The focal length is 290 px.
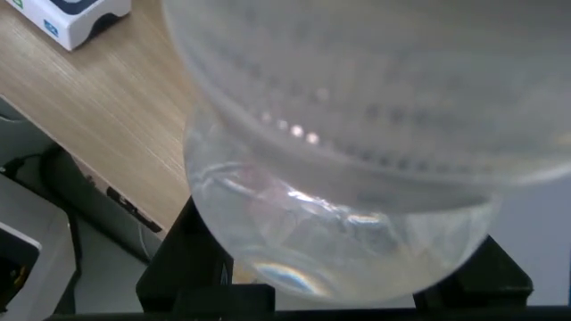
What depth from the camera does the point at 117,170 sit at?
1.252 feet

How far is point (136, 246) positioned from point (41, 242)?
280 mm

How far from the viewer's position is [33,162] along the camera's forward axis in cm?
90.7

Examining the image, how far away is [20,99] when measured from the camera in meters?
0.347

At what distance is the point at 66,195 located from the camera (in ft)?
3.081

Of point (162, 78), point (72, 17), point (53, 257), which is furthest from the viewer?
point (53, 257)

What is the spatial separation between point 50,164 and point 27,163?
2.23 inches

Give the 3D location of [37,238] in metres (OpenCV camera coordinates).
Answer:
(-0.670, 0.215, 0.782)

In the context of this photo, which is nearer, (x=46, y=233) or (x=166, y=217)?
(x=166, y=217)

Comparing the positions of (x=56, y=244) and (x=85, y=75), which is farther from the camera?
(x=56, y=244)

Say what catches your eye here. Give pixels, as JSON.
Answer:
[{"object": "jar", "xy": [338, 178]}]

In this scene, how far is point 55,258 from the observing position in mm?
786

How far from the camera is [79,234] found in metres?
0.931

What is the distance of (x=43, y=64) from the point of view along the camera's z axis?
0.366 metres

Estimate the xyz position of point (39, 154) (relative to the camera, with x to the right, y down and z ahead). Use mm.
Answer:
(-783, -15, 920)

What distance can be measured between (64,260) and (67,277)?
0.181 ft

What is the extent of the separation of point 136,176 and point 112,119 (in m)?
0.084

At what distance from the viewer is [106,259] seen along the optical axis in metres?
0.951
